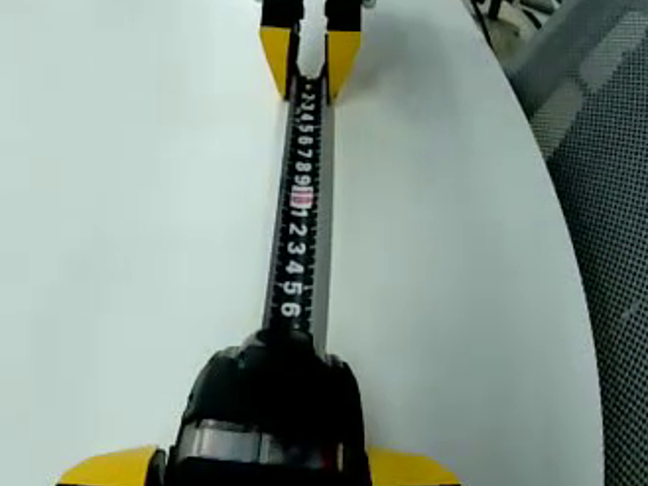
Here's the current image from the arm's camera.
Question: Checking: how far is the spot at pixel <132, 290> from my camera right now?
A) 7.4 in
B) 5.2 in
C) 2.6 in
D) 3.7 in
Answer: A

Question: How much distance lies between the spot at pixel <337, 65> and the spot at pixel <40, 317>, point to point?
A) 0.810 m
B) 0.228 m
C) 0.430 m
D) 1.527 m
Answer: B

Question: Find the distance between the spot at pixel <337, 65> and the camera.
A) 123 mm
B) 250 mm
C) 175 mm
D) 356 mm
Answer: B

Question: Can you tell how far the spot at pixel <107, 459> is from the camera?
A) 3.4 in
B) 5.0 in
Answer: A

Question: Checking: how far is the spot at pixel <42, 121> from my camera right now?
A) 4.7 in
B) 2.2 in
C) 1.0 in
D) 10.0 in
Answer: D

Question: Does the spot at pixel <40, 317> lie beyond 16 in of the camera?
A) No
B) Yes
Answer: A

